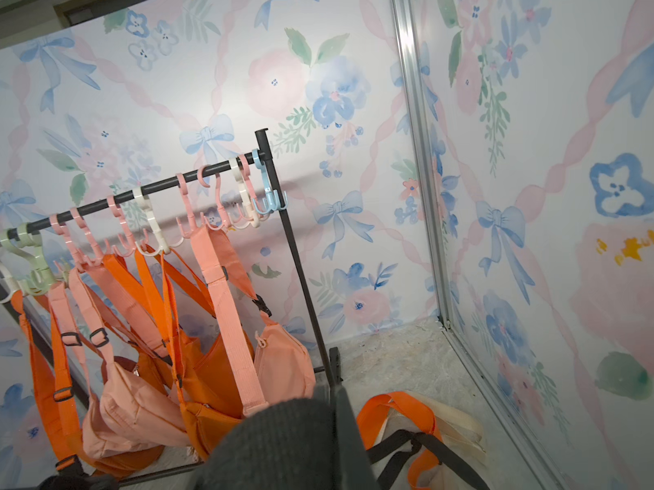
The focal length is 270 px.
The camera is separated from the surface at (x=338, y=358) by 78.8 cm.
Seen from the camera, the surface at (x=299, y=268) lies at a depth of 56.9 cm.
The surface at (x=627, y=42) is at a depth of 21.1 cm.
The distance from the camera to the surface at (x=266, y=62) is 66.2 cm.
The distance from the surface at (x=23, y=437) to the surface at (x=416, y=173) is 126.1 cm.
Along the camera's viewing axis, the surface at (x=416, y=173) is 74.4 cm out.
